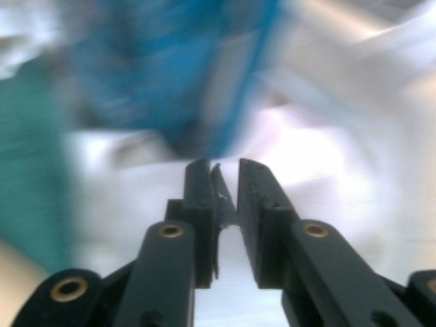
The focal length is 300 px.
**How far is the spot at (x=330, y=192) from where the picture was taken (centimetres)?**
21.2 centimetres

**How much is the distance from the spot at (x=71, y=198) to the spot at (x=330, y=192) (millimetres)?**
173 millimetres

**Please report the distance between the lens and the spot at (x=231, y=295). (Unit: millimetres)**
157 millimetres

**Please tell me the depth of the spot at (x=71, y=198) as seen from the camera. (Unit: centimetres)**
17.8 centimetres

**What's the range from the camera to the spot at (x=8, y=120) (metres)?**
0.189 metres

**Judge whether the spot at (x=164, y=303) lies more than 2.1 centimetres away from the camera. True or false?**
True

